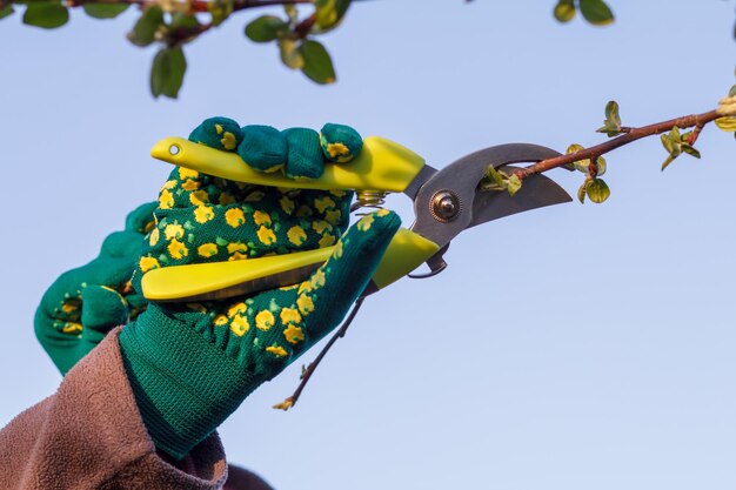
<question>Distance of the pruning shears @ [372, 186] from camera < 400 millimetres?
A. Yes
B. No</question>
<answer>B</answer>
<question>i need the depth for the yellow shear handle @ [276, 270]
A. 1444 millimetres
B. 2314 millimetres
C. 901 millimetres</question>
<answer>C</answer>
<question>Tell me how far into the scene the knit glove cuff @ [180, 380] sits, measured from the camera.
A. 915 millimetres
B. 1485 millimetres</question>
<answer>A</answer>
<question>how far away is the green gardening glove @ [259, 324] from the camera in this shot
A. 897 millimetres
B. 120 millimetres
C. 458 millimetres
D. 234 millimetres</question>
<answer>A</answer>
